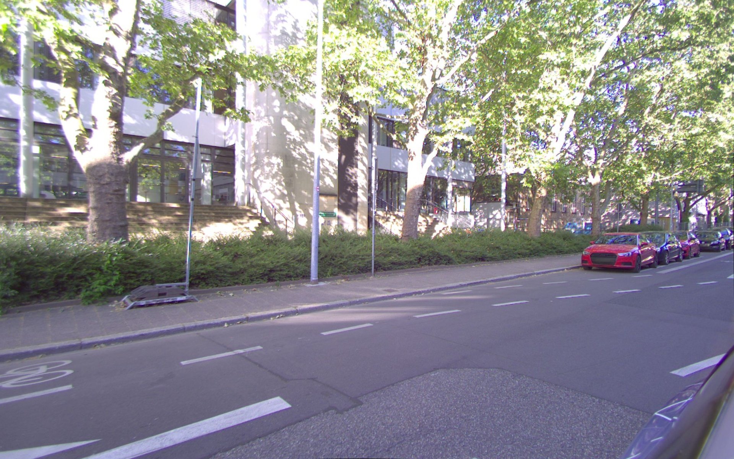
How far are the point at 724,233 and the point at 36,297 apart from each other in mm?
36858

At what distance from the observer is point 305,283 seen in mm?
9185

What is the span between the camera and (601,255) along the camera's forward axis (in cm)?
1371

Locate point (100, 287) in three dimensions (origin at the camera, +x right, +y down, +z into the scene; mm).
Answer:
(-4537, 1031, 6587)

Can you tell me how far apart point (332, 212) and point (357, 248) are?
346 inches

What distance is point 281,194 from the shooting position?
17951 mm

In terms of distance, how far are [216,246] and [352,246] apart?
3.78m

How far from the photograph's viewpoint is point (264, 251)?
390 inches

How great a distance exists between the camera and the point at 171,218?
14.3 meters

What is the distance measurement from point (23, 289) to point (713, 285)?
15.3 metres

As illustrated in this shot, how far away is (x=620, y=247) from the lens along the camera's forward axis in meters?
13.5

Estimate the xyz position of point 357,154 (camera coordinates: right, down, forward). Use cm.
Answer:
(-26, -369, 2070)

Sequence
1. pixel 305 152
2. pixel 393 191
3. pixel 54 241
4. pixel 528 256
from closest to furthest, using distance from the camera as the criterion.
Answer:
pixel 54 241 → pixel 528 256 → pixel 305 152 → pixel 393 191

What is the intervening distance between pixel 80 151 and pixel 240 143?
10.5 m

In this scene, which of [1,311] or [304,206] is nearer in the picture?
[1,311]

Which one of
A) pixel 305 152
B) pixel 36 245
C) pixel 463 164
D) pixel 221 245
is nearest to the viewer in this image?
pixel 36 245

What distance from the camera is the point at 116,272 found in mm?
6888

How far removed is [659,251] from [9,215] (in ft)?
75.1

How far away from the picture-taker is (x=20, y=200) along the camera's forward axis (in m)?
12.6

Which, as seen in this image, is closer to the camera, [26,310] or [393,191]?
[26,310]

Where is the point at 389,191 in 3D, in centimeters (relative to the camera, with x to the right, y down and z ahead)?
(209, -246, 2922)

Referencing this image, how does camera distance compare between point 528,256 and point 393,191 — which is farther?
point 393,191

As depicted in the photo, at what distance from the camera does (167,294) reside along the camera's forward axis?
22.5 ft
